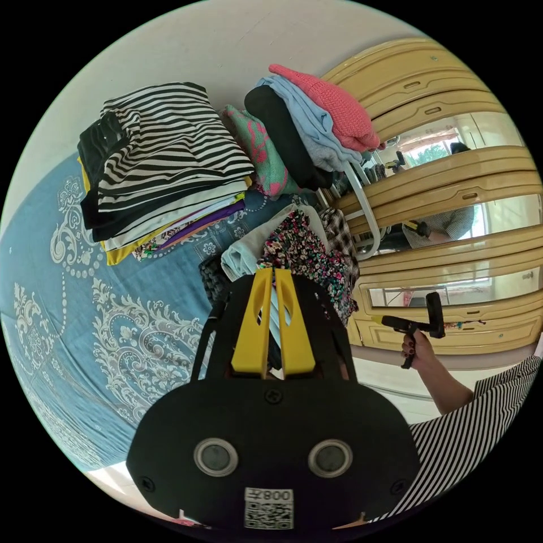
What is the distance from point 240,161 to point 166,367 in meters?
0.760

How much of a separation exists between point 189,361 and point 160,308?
24.2 cm

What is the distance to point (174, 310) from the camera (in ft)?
1.749

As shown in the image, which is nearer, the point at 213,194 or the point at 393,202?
the point at 213,194

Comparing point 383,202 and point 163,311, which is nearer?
point 163,311

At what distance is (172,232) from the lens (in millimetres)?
452

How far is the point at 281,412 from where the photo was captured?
0.042 meters

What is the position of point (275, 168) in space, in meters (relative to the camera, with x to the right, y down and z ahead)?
(0.007, -0.446, 0.569)

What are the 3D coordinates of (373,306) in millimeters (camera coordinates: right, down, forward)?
(968, 297, 1365)

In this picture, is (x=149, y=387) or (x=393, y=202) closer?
(x=149, y=387)

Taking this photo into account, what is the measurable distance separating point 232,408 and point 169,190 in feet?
1.282

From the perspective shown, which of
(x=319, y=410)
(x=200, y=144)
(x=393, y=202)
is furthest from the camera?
(x=393, y=202)

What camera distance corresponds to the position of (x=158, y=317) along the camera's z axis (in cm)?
49.6

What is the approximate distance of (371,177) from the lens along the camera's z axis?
4.073 ft

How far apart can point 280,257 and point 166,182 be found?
0.302 meters

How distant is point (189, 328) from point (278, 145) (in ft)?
2.700

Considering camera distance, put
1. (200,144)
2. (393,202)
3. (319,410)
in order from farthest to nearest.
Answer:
1. (393,202)
2. (200,144)
3. (319,410)

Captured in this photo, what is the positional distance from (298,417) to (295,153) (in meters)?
0.729

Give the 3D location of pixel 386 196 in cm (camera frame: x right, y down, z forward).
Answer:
(73.4, -52.3, 81.2)

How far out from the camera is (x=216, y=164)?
0.349 metres

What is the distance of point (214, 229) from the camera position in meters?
0.641

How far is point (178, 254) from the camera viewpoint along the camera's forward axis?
55.4 cm

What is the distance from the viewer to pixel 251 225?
74.1 centimetres
